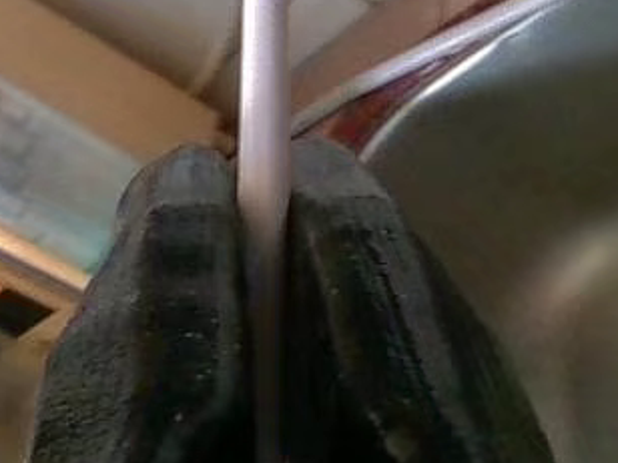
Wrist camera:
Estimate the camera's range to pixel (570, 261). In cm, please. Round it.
43 centimeters
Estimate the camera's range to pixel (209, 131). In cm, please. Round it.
50 centimeters
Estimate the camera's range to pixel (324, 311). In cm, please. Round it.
7 centimeters
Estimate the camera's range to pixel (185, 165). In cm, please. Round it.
8 centimeters
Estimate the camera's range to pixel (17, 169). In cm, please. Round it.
34 centimeters
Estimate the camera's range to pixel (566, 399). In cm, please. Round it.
43 centimeters
